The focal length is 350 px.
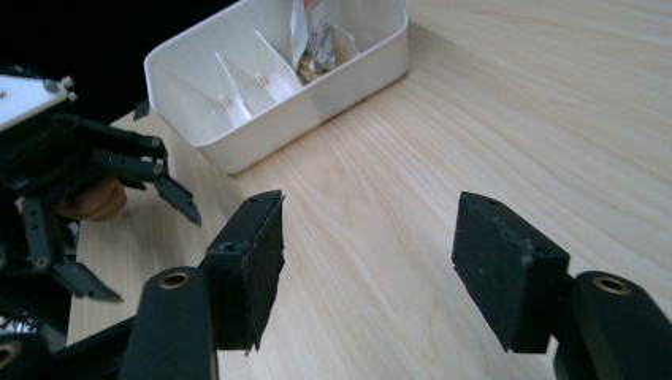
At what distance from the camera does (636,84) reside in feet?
0.81

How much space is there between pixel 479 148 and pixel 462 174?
0.093ft

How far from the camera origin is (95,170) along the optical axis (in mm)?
239

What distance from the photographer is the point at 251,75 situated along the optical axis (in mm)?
403

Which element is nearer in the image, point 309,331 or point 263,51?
point 309,331

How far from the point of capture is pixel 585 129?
23.7 centimetres

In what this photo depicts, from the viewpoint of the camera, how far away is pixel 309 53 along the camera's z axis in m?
0.31

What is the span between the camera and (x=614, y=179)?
0.685 ft

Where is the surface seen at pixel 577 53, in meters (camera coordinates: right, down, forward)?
(0.203, -0.115, 0.286)

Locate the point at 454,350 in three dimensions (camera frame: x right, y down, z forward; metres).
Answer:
(0.063, 0.085, 0.181)

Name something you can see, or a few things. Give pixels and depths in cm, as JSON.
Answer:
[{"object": "bin", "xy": [333, 83], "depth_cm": 30.1}]

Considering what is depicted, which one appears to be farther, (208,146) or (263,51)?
(263,51)

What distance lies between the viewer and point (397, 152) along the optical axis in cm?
28.3

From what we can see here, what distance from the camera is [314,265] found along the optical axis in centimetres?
24.2

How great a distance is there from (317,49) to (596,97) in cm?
22.0

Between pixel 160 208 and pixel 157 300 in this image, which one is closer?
pixel 157 300

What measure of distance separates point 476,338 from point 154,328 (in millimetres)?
173

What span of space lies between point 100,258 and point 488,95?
0.38m
